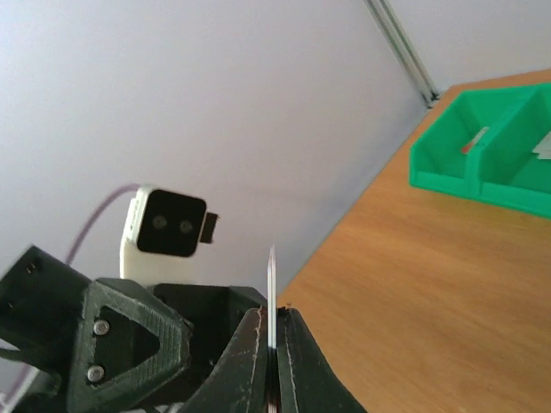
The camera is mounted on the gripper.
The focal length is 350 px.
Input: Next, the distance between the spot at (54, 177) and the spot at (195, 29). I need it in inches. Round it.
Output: Just about 13 inches.
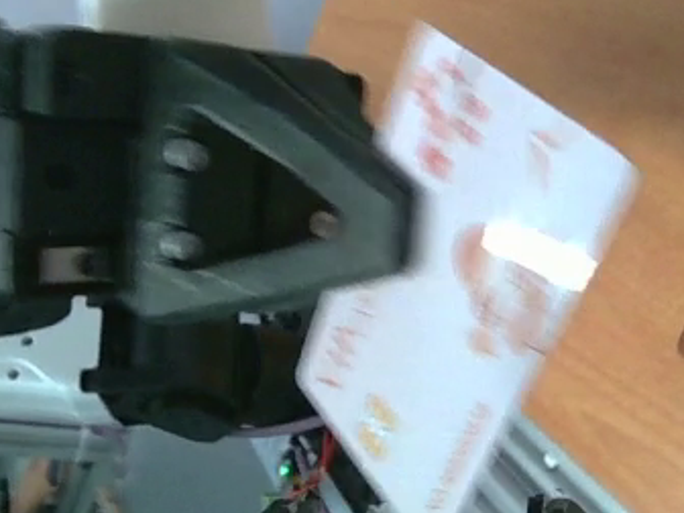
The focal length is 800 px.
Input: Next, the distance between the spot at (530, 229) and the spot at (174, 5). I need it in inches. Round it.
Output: Just about 5 inches.
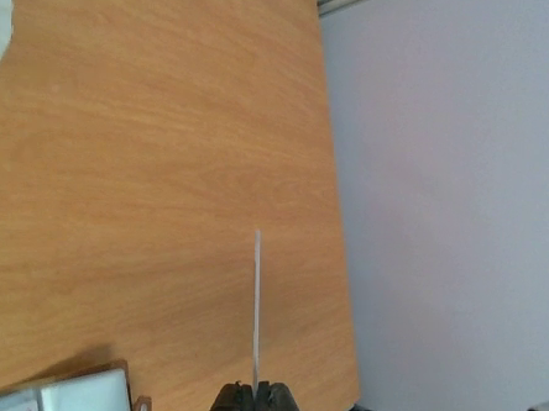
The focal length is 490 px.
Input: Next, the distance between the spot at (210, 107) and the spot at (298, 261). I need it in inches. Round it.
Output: Just about 10 inches.
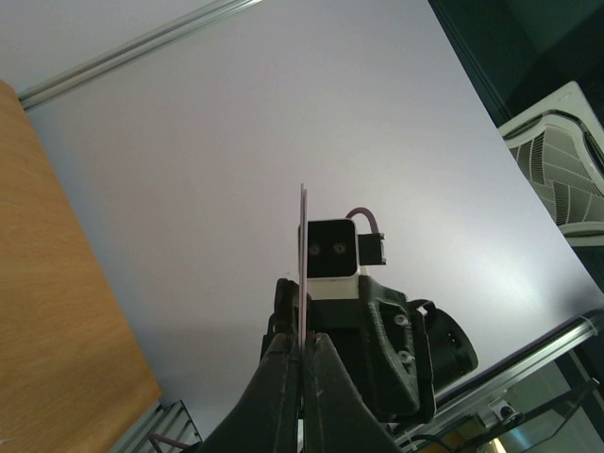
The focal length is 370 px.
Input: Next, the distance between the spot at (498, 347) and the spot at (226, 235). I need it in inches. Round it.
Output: Just about 25 inches.
